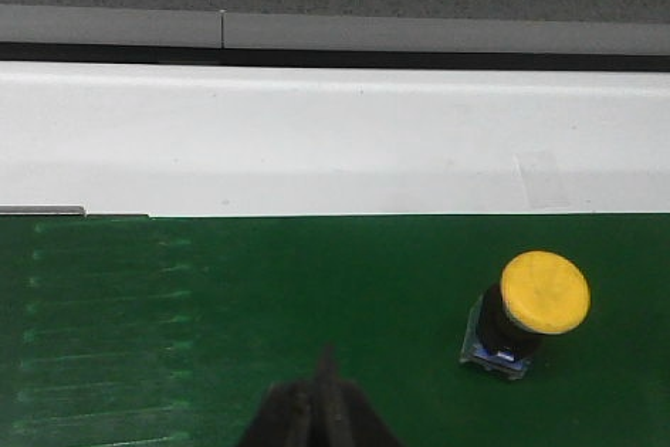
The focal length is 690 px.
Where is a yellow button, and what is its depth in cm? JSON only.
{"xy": [544, 290], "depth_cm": 30.8}
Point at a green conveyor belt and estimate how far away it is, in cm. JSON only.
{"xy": [94, 356], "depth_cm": 34.3}
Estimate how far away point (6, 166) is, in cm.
45.6
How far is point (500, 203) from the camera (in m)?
0.485
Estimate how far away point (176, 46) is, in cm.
50.8
